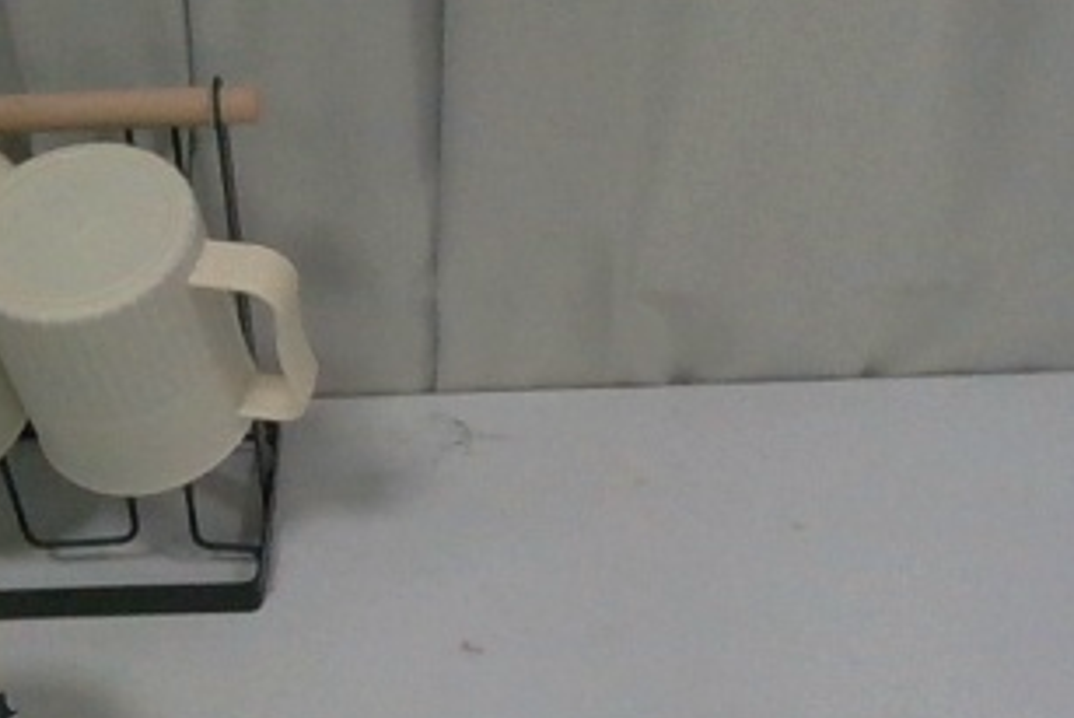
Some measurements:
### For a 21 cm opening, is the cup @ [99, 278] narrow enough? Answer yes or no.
yes

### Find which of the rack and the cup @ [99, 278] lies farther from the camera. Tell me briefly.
The rack, I'd say.

